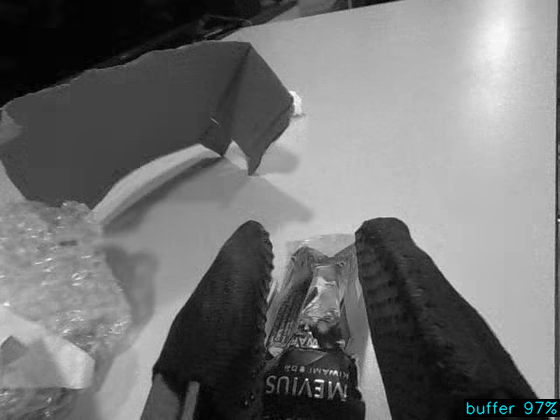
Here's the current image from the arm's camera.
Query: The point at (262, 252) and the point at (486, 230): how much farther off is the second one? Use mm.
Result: 95 millimeters
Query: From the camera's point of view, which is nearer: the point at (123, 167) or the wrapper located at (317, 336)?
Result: the wrapper located at (317, 336)
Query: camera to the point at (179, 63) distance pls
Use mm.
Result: 209 millimeters
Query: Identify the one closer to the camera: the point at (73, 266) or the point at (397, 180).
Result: the point at (73, 266)
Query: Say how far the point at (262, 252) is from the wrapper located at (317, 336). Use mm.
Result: 53 millimeters
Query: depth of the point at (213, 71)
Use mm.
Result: 226 millimeters
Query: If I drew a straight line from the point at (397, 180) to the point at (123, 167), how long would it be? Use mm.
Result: 191 millimeters
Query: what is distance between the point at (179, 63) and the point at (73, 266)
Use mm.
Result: 128 millimeters
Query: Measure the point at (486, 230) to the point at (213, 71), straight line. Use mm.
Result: 185 millimeters
